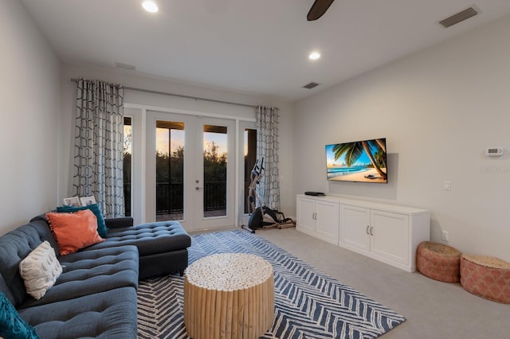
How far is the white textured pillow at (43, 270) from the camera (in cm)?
156.5
